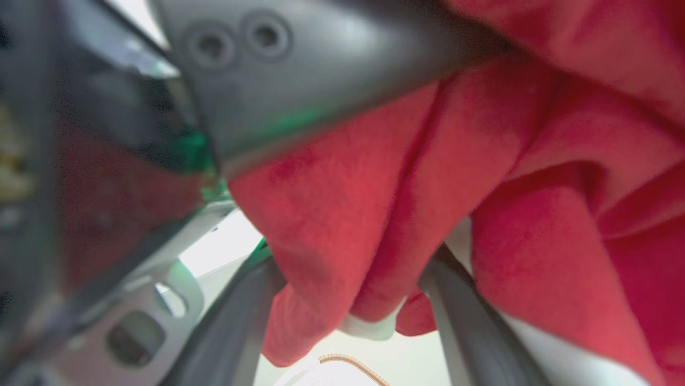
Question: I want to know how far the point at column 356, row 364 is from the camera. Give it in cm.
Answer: about 49.0 centimetres

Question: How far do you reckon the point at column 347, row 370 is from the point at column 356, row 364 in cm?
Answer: about 2.6 centimetres

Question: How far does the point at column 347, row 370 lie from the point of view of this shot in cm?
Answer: about 49.7 centimetres

